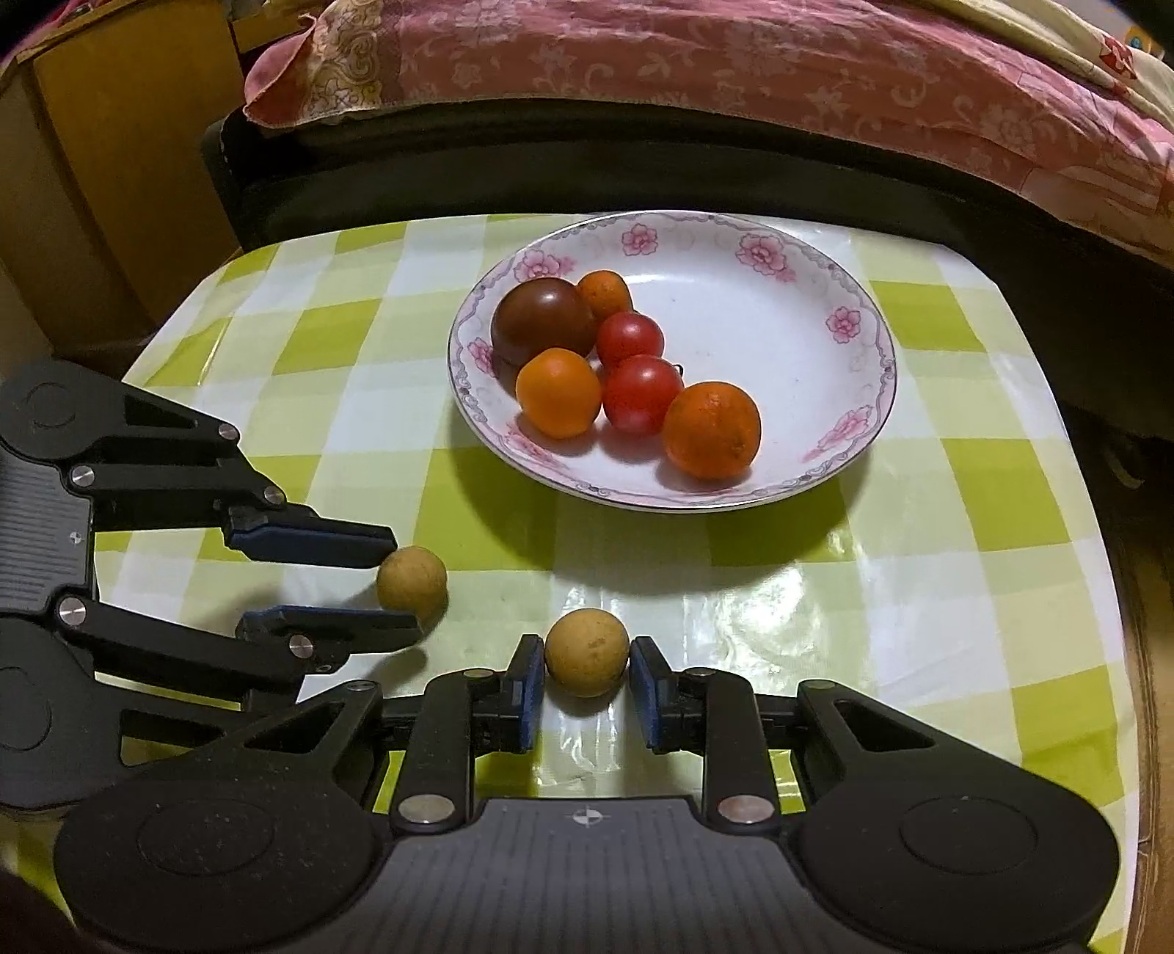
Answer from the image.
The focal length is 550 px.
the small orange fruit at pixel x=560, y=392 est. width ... 2.9 cm.
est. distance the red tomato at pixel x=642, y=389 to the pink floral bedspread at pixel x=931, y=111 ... 26.6 cm.
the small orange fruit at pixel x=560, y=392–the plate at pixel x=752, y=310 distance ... 11.6 cm.
